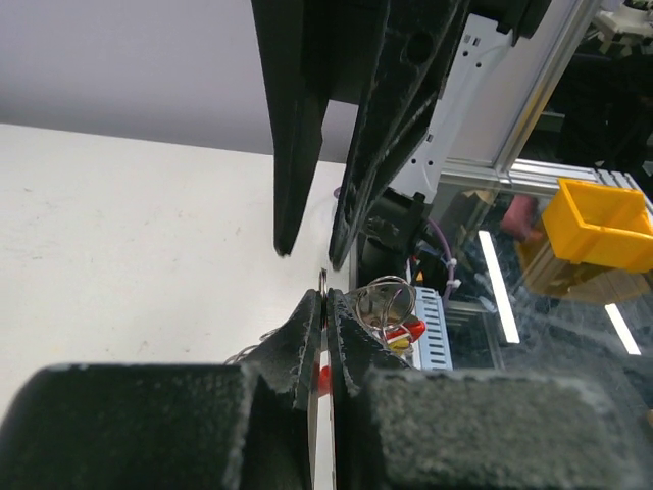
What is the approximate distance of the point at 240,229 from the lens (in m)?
0.59

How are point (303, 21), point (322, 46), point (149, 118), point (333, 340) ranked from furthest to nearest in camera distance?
point (149, 118) → point (322, 46) → point (303, 21) → point (333, 340)

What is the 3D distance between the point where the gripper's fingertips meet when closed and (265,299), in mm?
378

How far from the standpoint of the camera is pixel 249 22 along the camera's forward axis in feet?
2.01

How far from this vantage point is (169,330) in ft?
1.55

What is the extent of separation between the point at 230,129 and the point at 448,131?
463 mm

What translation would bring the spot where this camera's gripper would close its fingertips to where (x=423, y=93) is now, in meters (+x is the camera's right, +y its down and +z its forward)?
(0.037, -0.078, 0.004)

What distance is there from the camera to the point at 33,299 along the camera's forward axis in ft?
1.57

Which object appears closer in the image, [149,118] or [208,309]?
[208,309]

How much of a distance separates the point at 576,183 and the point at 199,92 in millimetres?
654

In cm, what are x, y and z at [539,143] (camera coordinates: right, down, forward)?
(112.0, -55.7, 209.4)

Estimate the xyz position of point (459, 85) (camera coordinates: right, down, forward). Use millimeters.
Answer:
(139, -172, 417)

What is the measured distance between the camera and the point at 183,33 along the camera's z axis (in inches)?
24.90

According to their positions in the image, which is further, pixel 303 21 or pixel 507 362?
pixel 507 362

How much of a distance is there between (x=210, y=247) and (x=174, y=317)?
120 mm

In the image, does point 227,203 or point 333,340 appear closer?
point 333,340

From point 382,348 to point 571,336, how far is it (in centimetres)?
55.2

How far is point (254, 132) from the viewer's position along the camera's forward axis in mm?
756

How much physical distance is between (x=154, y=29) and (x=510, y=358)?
714 mm

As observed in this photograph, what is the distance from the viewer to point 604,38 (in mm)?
1604

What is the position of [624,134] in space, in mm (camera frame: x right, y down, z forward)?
(1246, -480, 1653)

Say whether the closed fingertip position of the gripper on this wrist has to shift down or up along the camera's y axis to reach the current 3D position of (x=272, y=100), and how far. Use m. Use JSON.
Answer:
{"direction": "up", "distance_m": 0.067}

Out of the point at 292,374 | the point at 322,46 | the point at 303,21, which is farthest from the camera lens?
the point at 322,46

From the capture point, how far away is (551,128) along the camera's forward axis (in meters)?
2.10

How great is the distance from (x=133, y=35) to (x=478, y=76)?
0.55m

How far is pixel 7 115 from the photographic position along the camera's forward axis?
2.504 ft

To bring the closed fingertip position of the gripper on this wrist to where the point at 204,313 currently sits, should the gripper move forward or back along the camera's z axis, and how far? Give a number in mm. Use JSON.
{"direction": "forward", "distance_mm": 342}
